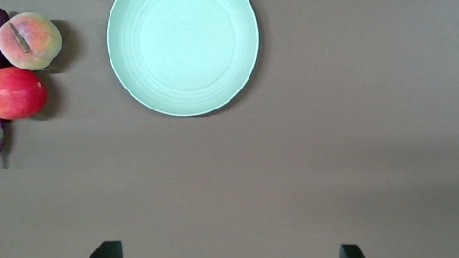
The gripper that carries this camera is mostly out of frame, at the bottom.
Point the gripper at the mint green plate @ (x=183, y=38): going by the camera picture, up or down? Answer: up
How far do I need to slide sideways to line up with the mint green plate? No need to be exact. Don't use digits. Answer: four inches left
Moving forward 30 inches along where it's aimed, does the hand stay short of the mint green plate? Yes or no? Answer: no
